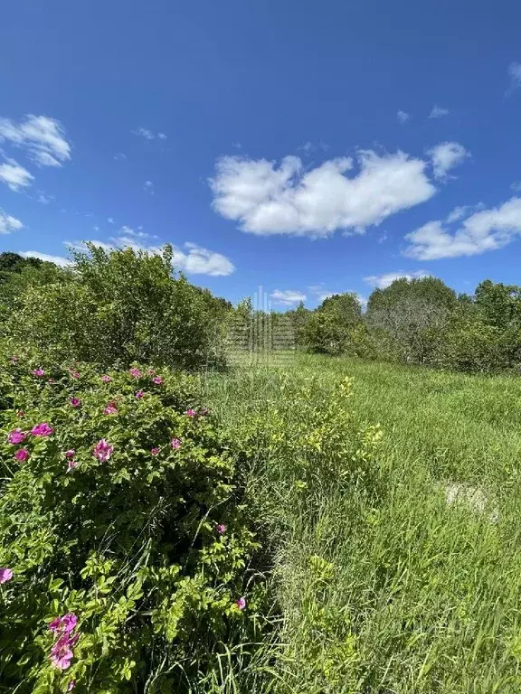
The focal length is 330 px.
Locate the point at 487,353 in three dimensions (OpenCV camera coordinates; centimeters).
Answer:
(652, 20, 945)

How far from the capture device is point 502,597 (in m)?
1.58

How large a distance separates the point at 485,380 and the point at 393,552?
6.90 metres

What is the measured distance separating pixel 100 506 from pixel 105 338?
313cm

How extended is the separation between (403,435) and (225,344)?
4.84 m

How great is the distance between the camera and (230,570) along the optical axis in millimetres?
1571

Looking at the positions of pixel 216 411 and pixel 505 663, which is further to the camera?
pixel 216 411

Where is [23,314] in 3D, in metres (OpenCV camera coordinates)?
(-3.24, -0.44, 4.47)

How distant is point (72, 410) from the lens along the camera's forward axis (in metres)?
1.69

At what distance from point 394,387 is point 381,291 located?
34274mm

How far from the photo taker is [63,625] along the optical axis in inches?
35.7

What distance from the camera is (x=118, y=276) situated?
13.7 feet

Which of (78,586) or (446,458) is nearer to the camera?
(78,586)

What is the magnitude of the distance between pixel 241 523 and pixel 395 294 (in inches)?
1401

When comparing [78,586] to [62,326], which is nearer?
[78,586]

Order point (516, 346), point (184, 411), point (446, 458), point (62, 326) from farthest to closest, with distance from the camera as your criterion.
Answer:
point (516, 346), point (62, 326), point (446, 458), point (184, 411)

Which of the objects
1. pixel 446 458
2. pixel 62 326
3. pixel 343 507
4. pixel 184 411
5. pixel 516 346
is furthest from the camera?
pixel 516 346

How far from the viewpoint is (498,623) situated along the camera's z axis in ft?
4.58

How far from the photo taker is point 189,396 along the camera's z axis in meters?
2.87

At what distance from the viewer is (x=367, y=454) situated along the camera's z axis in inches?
93.6

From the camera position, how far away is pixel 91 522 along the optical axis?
4.49 feet

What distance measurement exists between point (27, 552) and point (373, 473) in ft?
6.94

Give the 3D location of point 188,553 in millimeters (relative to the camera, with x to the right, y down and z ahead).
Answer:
(-348, 1001, 1588)
